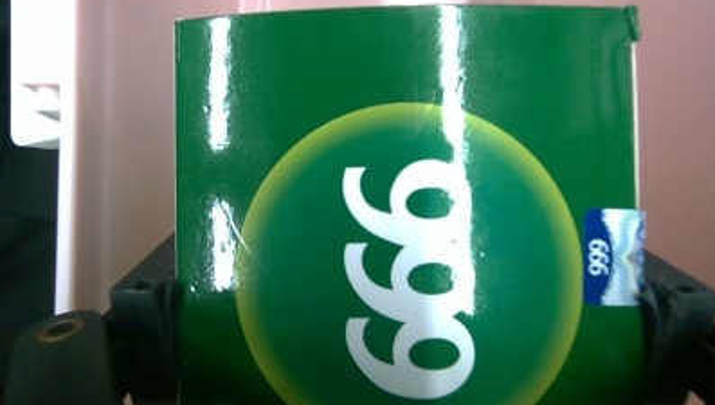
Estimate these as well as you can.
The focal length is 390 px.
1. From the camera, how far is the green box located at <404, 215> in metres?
0.063 meters from the camera.
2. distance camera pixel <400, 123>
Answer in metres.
It's roughly 0.062 meters from the lens.
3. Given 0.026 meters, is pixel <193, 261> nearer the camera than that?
no
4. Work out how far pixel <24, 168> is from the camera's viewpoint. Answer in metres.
I'd estimate 0.193 meters.
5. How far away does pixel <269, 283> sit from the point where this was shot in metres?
Close to 0.064 meters.
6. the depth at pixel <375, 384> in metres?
0.064 meters.
